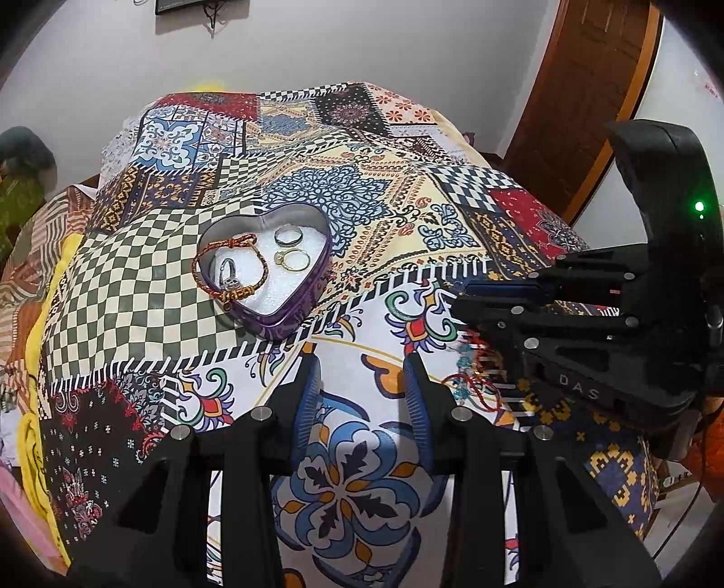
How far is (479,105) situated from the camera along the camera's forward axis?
57.93 inches

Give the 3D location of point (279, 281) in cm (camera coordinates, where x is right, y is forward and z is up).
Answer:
(-5.5, 17.6, 0.7)

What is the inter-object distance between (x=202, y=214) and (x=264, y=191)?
2.69 inches

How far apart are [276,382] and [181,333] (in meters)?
0.085

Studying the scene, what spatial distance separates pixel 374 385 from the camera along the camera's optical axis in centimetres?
13.4

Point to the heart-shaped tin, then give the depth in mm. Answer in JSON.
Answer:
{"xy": [290, 311], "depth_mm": 167}

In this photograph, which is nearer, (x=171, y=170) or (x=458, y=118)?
(x=171, y=170)

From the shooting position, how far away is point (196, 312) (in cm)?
18.3

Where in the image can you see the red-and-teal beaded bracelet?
(471, 376)

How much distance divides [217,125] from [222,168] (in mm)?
148

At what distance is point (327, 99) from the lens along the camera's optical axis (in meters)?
0.586

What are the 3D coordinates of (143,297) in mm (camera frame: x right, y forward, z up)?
(-175, 172, -5)

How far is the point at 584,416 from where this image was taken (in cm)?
11.1

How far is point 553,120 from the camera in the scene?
1.270 m

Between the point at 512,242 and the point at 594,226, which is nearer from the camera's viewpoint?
the point at 512,242

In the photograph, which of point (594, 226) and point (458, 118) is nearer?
point (594, 226)

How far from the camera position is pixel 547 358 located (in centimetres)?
9.6

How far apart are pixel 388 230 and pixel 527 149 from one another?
2048 mm

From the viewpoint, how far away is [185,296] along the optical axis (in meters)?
0.189
